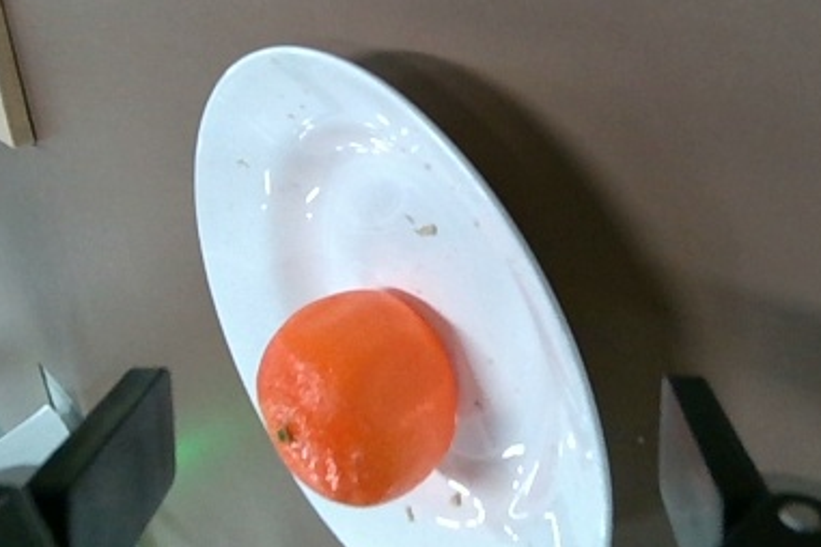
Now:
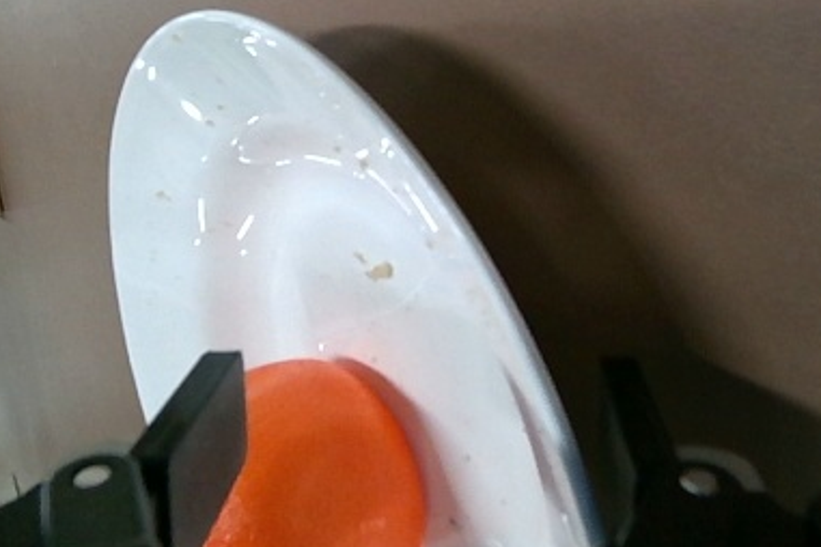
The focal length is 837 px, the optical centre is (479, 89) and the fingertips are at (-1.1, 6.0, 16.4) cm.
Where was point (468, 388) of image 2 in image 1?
[494, 314]
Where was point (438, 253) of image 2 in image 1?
[474, 222]
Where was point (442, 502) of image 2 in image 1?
[470, 390]
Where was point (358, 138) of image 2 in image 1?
[412, 139]
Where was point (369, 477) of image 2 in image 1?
[421, 374]
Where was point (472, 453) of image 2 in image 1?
[495, 357]
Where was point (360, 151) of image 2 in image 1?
[413, 147]
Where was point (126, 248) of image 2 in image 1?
[207, 200]
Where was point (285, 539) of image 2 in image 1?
[368, 416]
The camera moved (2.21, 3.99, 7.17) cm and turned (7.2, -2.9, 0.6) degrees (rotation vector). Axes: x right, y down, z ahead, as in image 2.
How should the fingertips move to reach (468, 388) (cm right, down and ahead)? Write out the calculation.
Match in image 1: (494, 314)
Lens distortion: small
Without the rotation = (494, 314) rotated by (-7.2, 2.9, -0.6) degrees = (541, 432)
Disparity in x = 541 - 468 = 73 px
Pixels from centre = 541 - 479 = 62 px
Depth = (focal length * move right - pixels from centre * move ahead) / disparity = (837 * 2.21 - 62 * 7.17) / 73 = (1849.77 - 444.54) / 73 = 1405.23 / 73 = 19.2 cm
Right of the camera = (x - centre x) * depth / focal length = (468 - 479) * 19.2 / 837 = -0.3 cm
Down from the camera = (y - centre y) * depth / focal length = (388 - 89) * 19.2 / 837 = 6.9 cm
From the fingertips = (right, down, depth) - fingertips = (-0.3, 6.9, 19.2) - (-1.1, 6.0, 16.4) = (0.8, 0.9, 2.8) cm
Would the fingertips close on that exact spot? no
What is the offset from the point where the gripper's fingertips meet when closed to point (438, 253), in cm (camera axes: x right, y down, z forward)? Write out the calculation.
Match in image 1: (474, 222)
Lens distortion: small
Without the rotation = (474, 222) rotated by (-7.2, 2.9, -0.6) degrees = (519, 333)
Disparity in x = 519 - 438 = 81 px
Pixels from centre = 519 - 479 = 40 px
Depth = (focal length * move right - pixels from centre * move ahead) / disparity = (837 * 2.21 - 40 * 7.17) / 81 = (1849.77 - 286.8) / 81 = 1562.97 / 81 = 19.3 cm
Right of the camera = (x - centre x) * depth / focal length = (438 - 479) * 19.3 / 837 = -0.9 cm
Down from the camera = (y - centre y) * depth / focal length = (253 - 89) * 19.3 / 837 = 3.8 cm
From the fingertips = (right, down, depth) - fingertips = (-0.9, 3.8, 19.3) - (-1.1, 6.0, 16.4) = (0.2, -2.2, 2.9) cm
Would the fingertips close on that exact spot? no
